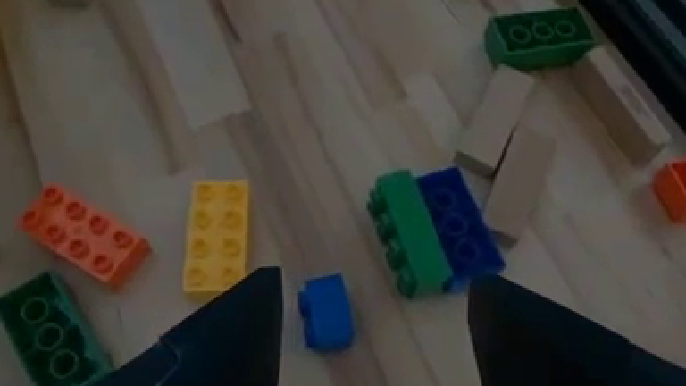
<question>how far between point (315, 352) and the small blue brick @ (326, 311)
1: 0.7 inches
2: 0.2 inches
3: 1.4 inches
4: 0.4 inches</question>
<answer>3: 1.4 inches</answer>
<question>Give the depth of the small blue brick @ (326, 311) relative to the camera.
1: 11.2 inches
2: 6.9 inches</question>
<answer>1: 11.2 inches</answer>
<question>How far back from the lens is point (288, 0)?
1: 16.1 inches
2: 7.8 inches</question>
<answer>1: 16.1 inches</answer>
<question>Which one is more distant from the lens: point (365, 58) or point (418, 329)?
1: point (418, 329)
2: point (365, 58)</question>
<answer>2: point (365, 58)</answer>
<question>Figure out whether point (315, 352) or point (442, 149) is nearer the camera.
1: point (442, 149)
2: point (315, 352)</question>
<answer>2: point (315, 352)</answer>
<question>Depth reading at point (626, 236)?
1: 3.3 inches
2: 13.7 inches
3: 5.3 inches
4: 8.5 inches</question>
<answer>2: 13.7 inches</answer>
<question>how far apart point (365, 58) and point (418, 329)
1: 3.7 inches
2: 7.2 inches</question>
<answer>2: 7.2 inches</answer>
